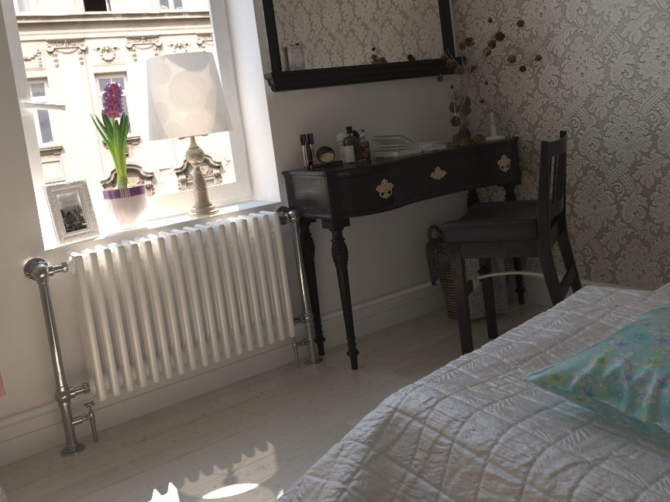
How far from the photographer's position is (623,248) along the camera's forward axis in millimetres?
2869

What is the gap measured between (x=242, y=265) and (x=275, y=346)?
435 millimetres

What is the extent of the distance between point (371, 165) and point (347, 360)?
2.80ft

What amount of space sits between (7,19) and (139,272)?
3.52 ft

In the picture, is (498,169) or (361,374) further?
(498,169)

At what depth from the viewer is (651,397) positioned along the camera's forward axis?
3.28 ft

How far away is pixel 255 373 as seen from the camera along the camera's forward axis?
2.94m

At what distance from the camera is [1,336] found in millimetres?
2408

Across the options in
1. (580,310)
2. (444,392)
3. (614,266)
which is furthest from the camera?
(614,266)

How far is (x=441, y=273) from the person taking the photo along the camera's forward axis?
316 cm

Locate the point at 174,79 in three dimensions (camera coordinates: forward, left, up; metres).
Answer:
(2.60, 0.62, 0.66)

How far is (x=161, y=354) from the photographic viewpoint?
101 inches

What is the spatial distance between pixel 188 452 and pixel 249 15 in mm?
1722

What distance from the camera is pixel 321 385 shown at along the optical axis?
2735mm

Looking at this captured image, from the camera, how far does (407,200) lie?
282 centimetres

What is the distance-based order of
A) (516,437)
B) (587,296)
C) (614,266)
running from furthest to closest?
1. (614,266)
2. (587,296)
3. (516,437)

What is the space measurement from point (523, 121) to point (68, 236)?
6.68ft

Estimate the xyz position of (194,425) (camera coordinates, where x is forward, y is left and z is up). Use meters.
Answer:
(2.55, 0.50, -0.62)

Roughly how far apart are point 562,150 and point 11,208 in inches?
76.6

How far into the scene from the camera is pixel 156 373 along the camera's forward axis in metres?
2.55

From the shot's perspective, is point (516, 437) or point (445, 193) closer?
point (516, 437)

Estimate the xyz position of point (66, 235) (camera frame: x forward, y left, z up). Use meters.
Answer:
(2.51, 0.97, 0.06)

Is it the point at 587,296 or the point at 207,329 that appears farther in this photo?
the point at 207,329
